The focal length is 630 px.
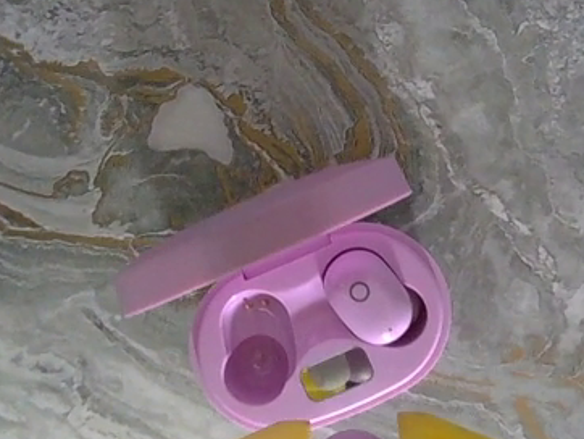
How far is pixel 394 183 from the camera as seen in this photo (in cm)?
11.9

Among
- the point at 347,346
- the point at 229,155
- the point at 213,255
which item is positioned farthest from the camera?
the point at 229,155

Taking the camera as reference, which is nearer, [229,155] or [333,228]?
[333,228]

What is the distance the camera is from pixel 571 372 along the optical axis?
0.150m

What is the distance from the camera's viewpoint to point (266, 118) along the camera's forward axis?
156 mm

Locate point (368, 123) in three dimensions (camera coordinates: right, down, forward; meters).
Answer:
(0.019, -0.024, 0.154)

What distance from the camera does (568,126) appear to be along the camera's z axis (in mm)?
148

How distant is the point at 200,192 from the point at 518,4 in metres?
0.091

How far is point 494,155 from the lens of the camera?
150mm

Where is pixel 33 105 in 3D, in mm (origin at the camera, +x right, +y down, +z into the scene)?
(-65, -29, 163)

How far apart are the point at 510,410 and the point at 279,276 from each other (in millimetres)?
68

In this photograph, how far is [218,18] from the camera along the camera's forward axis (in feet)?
0.514

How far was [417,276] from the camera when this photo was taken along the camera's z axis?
0.135m

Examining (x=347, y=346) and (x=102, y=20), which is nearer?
(x=347, y=346)

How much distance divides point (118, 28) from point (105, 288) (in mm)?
65

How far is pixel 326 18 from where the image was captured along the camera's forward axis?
153 mm

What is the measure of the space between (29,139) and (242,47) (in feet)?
0.192

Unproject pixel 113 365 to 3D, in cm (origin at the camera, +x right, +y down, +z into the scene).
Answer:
(-4.5, 3.7, 16.4)

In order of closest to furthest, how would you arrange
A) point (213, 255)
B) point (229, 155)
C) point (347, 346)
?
point (213, 255) < point (347, 346) < point (229, 155)

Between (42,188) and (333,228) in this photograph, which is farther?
(42,188)

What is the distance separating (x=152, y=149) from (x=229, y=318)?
4.8 centimetres

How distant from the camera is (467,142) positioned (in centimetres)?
15.1

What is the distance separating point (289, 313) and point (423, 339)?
30 mm
